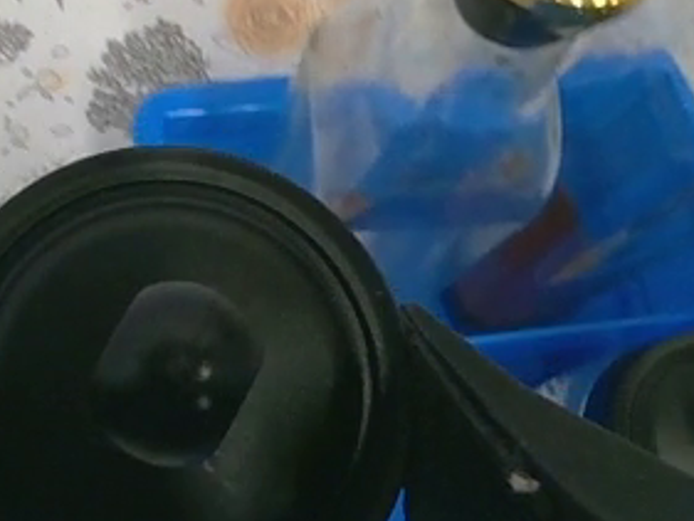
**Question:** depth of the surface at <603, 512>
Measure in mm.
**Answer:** 82 mm

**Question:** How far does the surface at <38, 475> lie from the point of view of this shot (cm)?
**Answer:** 12.3 cm

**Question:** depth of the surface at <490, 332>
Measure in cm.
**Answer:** 40.7 cm

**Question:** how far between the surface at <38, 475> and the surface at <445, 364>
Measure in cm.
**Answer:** 4.9 cm

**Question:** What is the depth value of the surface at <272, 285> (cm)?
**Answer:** 13.0 cm

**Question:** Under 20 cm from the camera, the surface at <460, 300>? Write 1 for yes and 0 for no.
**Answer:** 0

